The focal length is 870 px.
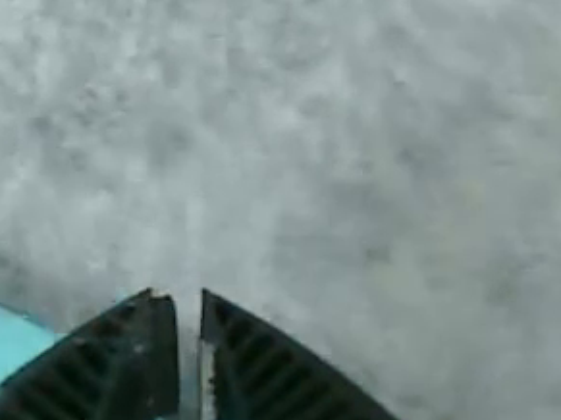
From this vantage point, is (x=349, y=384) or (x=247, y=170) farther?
(x=247, y=170)

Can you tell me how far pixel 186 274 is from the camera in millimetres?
154

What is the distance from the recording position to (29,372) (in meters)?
0.106

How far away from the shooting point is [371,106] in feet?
0.484

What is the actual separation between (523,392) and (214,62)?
88mm

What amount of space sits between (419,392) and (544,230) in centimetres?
3.8

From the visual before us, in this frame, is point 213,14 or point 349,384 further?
point 213,14

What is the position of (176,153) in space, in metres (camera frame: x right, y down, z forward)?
(-0.017, -0.009, 0.145)

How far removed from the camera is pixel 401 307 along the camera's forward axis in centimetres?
16.2

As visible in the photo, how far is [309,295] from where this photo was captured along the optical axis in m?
0.158

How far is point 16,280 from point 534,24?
0.097 m

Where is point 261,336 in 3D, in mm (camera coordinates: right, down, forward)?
(-3, 17, 120)

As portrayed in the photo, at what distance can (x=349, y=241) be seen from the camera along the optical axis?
0.156m

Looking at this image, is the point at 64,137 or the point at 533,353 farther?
the point at 533,353

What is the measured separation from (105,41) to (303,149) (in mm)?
37

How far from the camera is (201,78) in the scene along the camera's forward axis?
14.1 centimetres

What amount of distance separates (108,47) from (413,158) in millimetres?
55

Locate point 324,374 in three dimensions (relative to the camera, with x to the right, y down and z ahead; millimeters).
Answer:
(6, 21, 112)

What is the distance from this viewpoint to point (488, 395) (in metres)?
0.172

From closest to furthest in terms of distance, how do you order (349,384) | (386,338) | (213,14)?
1. (349,384)
2. (213,14)
3. (386,338)

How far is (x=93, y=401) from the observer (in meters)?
0.106

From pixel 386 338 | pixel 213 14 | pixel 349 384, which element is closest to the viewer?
pixel 349 384
